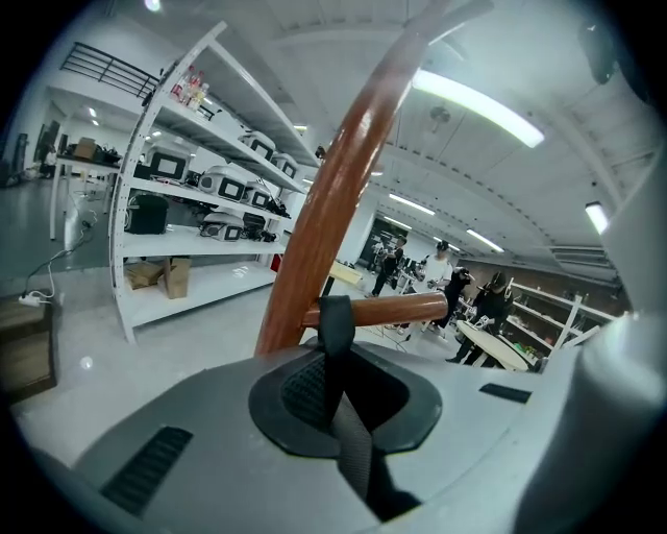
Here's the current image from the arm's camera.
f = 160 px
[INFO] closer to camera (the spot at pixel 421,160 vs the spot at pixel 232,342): the spot at pixel 232,342
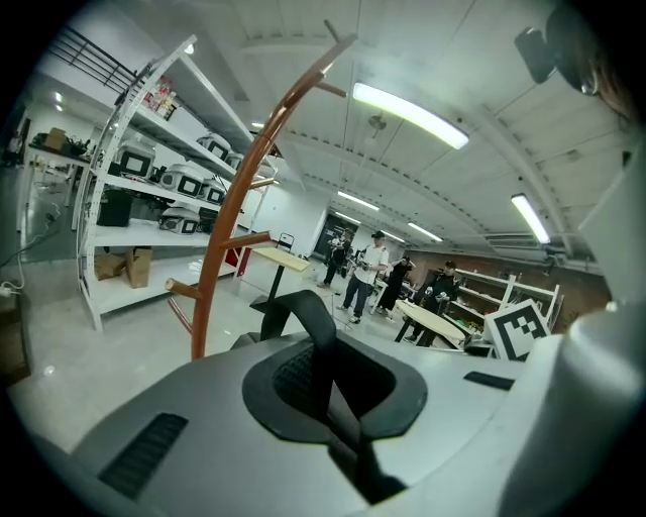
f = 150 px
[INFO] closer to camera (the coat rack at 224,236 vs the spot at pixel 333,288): the coat rack at 224,236
